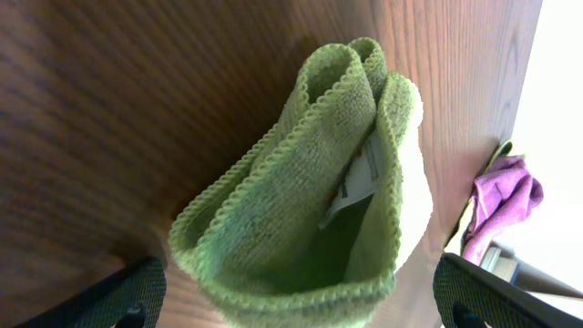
sideways offset of the small white label seen at <361, 181> from fingertips (cm; positive means right): 2
